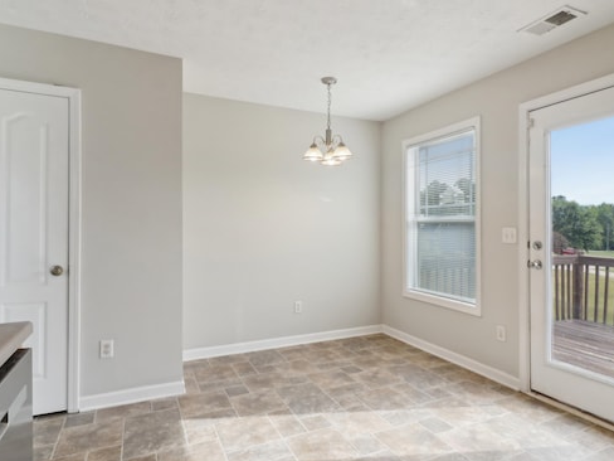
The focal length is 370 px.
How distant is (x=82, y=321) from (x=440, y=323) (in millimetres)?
3205

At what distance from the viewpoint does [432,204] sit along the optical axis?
4.06 m

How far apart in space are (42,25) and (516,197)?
12.2 ft

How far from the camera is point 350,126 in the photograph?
4.52m

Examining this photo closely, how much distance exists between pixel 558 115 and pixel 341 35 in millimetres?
1675

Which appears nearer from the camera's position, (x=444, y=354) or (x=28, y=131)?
(x=28, y=131)

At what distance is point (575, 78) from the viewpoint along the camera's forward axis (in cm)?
260

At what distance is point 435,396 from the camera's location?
9.31 ft

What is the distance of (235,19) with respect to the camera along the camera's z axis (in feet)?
7.96

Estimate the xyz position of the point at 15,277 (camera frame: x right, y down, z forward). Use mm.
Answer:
(-1978, 323, 2505)

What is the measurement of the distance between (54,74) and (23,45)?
24cm

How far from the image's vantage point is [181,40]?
8.86 ft

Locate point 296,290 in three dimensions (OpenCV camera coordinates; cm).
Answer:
(-12, 69, 418)

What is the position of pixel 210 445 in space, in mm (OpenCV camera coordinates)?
(-579, 1294, 2190)

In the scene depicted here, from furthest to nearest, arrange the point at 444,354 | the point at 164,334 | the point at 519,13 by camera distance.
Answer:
the point at 444,354 > the point at 164,334 > the point at 519,13

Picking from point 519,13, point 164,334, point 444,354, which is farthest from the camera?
point 444,354

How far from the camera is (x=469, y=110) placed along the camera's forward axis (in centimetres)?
344

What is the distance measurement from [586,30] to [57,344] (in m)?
4.22

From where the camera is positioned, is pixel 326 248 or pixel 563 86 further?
pixel 326 248

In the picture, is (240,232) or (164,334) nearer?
(164,334)

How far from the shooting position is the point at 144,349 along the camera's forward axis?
111 inches

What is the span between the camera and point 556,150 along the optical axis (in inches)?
108

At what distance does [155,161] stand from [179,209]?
1.33 feet
